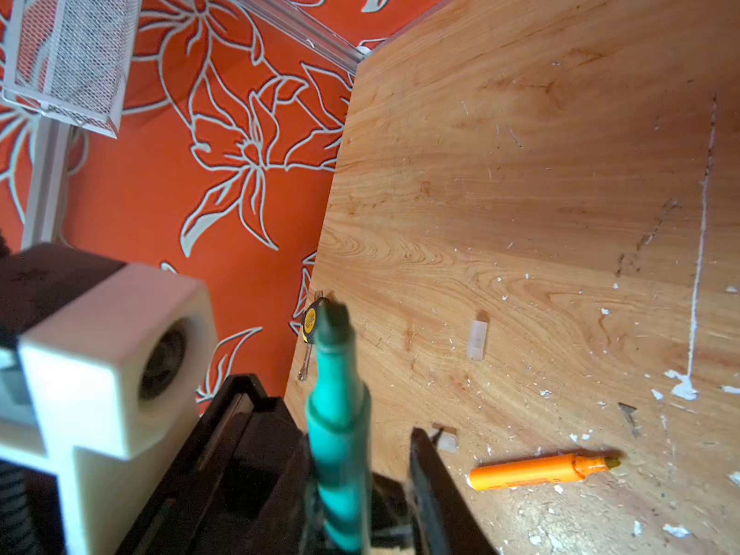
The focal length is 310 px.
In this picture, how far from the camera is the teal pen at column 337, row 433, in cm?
7.0 cm.

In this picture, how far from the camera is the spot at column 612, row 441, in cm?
21.9 cm.

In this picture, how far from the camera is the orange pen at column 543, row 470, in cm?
24.0 cm.

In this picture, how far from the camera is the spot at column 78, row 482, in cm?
7.2 cm.

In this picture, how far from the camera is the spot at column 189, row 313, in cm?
7.7 cm.

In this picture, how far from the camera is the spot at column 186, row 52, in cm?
50.8 cm.

